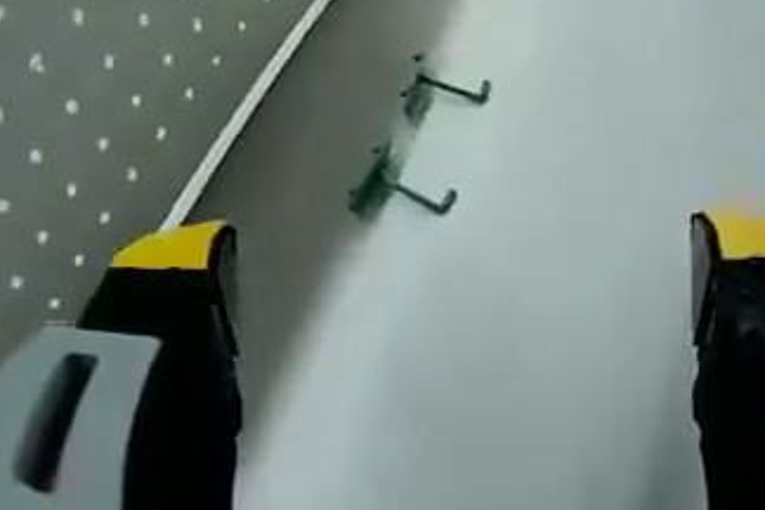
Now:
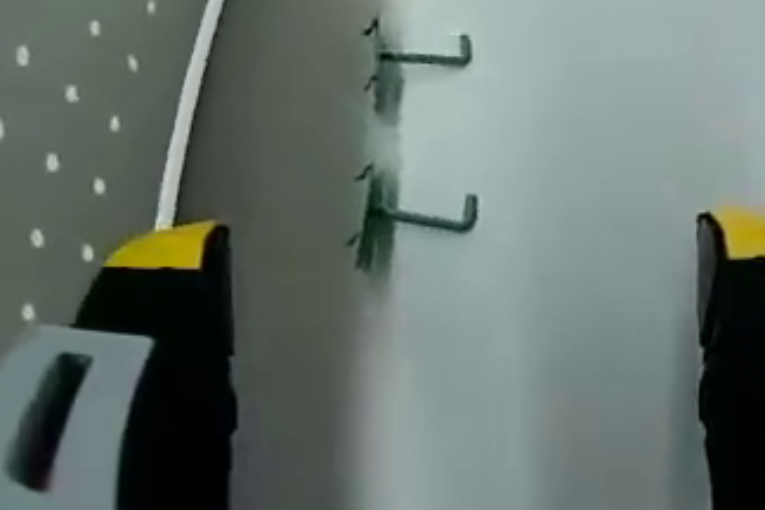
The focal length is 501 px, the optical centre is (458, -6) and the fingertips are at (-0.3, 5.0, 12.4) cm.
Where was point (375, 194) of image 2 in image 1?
[383, 164]
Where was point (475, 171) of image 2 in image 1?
[465, 173]
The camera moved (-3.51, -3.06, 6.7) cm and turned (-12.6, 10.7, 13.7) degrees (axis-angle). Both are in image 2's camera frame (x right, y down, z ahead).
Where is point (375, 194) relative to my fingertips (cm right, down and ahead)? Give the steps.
Same point in image 1: (383, 164)
Lens distortion: small
With the camera's turn undone = (383, 164) rotated by (12.6, -10.7, -13.7) degrees = (320, 76)
Disparity in y = 76 - 194 = -118 px
Pixels from centre = 76 - (-6) = 82 px
Depth = (focal length × move down - pixels from centre × move ahead) / disparity = (501 × (-3.06) - 82 × 6.7) / (-118) = (-1533.06 - 549.4) / (-118) = -2082.46 / (-118) = 17.6 cm
Right of the camera ≈ -3.1 cm
Down from the camera ≈ 7.5 cm
From the fingertips = (right, down, depth) - fingertips = (-3.1, 7.5, 17.6) - (-0.3, 5.0, 12.4) = (-2.8, 2.5, 5.2) cm
Between the fingers? no
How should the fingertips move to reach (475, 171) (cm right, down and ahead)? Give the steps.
Same point in image 1: (465, 173)
Lens distortion: small
With the camera's turn undone = (465, 173) rotated by (12.6, -10.7, -13.7) degrees = (401, 62)
Disparity in y = 62 - 171 = -109 px
Pixels from centre = 62 - (-6) = 68 px
Depth = (focal length × move down - pixels from centre × move ahead) / disparity = (501 × (-3.06) - 68 × 6.7) / (-109) = (-1533.06 - 455.6) / (-109) = -1988.66 / (-109) = 18.2 cm
Right of the camera ≈ 0.6 cm
Down from the camera ≈ 6.8 cm
From the fingertips = (right, down, depth) - fingertips = (0.6, 6.8, 18.2) - (-0.3, 5.0, 12.4) = (0.9, 1.8, 5.8) cm
Between the fingers? no
